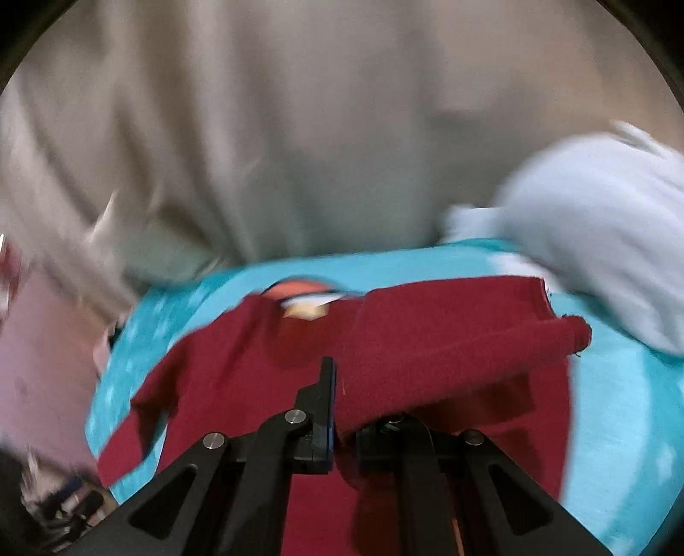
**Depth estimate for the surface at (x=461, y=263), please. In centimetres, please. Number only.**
30.2

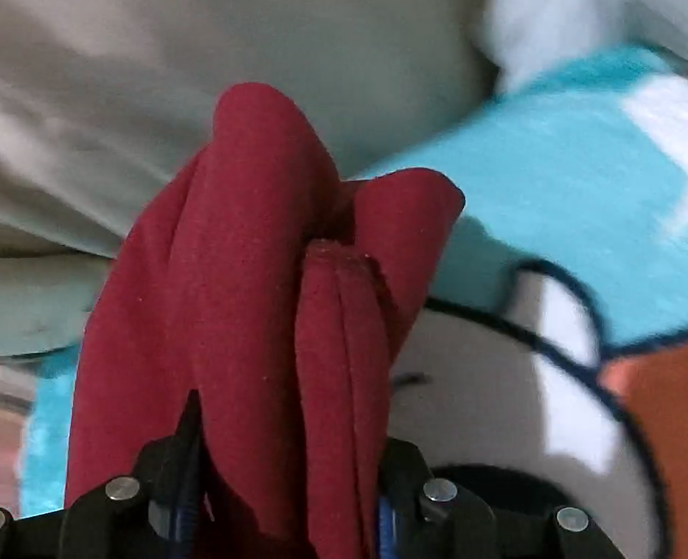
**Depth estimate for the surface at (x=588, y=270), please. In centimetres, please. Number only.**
16.9

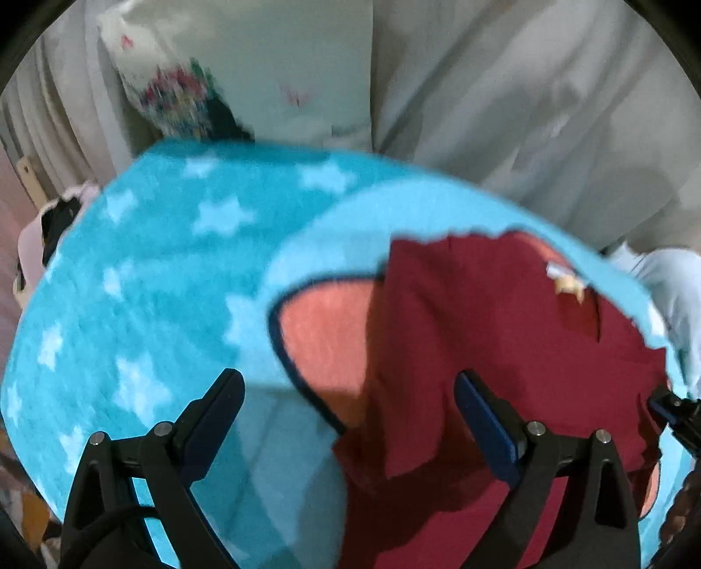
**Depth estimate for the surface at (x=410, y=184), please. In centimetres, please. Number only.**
27.9

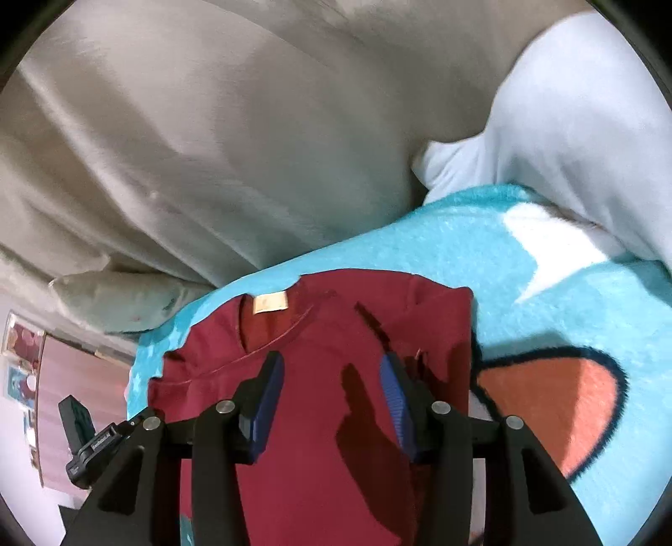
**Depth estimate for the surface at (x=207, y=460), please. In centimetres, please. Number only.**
5.1

